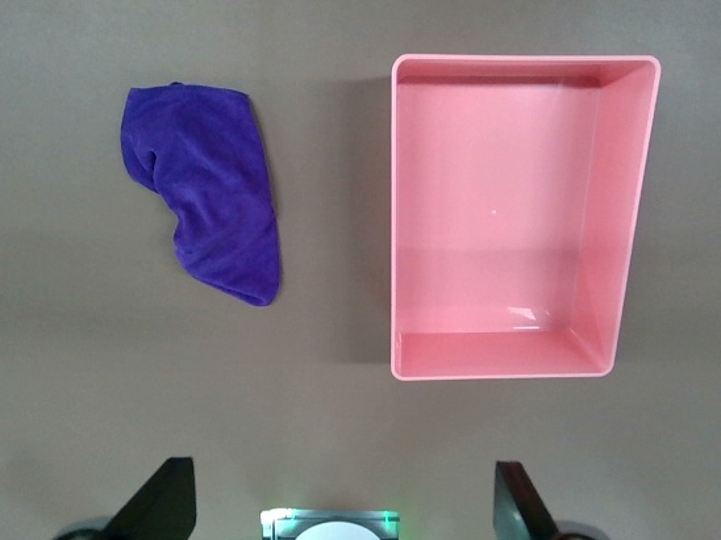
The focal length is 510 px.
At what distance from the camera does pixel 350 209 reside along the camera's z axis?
0.586 metres

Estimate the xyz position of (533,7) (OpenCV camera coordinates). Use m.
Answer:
(0.177, -0.270, 0.519)

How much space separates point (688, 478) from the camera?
695mm

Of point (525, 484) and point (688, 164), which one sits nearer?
point (525, 484)

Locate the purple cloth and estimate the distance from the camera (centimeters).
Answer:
(203, 185), 55.3 centimeters

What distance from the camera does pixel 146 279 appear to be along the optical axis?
61.6 cm

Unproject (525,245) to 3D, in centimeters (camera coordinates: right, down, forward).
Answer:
(19.5, -2.9, 59.2)

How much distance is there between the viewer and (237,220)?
560mm

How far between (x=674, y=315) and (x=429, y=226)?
0.335 metres

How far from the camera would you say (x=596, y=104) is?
54.4 centimetres

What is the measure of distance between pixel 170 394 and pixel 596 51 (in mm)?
646

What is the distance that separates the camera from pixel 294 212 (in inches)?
23.18

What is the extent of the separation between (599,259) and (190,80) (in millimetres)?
479

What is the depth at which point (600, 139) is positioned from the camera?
1.783 feet

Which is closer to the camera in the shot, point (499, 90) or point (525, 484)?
point (525, 484)

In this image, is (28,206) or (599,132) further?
(28,206)

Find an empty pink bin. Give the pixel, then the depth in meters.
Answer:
(525,65), 0.472 meters

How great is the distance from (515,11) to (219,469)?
671 mm

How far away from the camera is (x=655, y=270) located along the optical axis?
1.973 ft
